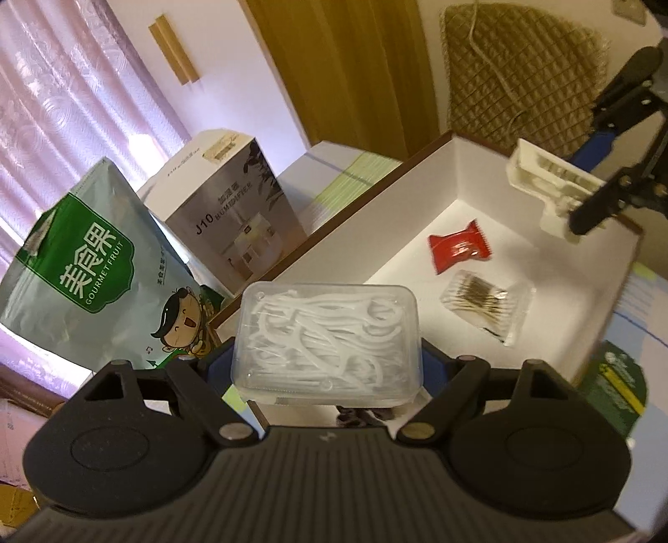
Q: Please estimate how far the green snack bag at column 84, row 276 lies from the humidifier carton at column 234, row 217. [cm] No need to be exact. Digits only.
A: 17
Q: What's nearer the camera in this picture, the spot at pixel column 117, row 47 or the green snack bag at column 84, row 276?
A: green snack bag at column 84, row 276
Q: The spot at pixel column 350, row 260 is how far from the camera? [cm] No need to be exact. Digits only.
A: 33
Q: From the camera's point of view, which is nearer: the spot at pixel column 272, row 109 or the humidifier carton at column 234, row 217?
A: humidifier carton at column 234, row 217
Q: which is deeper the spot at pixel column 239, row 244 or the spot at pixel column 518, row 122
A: spot at pixel column 518, row 122
